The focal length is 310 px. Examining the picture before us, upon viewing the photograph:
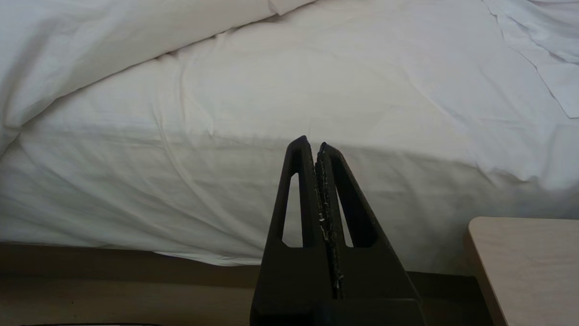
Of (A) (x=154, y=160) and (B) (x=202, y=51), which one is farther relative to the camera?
(B) (x=202, y=51)

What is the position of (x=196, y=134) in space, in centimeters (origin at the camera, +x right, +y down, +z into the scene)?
(-10.6, -3.2, 35.6)

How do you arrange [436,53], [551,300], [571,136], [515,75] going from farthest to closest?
1. [436,53]
2. [515,75]
3. [571,136]
4. [551,300]

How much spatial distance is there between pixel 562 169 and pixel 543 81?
0.117 m

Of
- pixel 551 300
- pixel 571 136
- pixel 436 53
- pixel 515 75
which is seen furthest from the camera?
pixel 436 53

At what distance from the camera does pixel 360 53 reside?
16.86 inches

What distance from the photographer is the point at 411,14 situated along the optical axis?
1.738 feet

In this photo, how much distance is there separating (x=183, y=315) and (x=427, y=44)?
72.9cm

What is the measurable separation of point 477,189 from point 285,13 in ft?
1.346

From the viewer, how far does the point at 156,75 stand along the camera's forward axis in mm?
402

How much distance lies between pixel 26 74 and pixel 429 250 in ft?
1.735

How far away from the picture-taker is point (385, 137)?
0.333 meters

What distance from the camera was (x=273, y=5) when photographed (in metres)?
0.499

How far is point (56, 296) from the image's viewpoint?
2.456 feet

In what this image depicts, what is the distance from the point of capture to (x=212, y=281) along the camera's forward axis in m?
0.743

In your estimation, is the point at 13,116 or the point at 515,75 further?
the point at 515,75

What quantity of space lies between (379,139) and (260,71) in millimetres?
182

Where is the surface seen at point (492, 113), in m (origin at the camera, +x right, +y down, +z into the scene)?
(0.230, -0.056, 0.345)

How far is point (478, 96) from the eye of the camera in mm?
359

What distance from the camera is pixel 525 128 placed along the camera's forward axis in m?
0.338

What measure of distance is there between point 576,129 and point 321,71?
295mm

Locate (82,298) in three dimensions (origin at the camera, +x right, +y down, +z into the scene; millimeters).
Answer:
(-498, 325, 743)
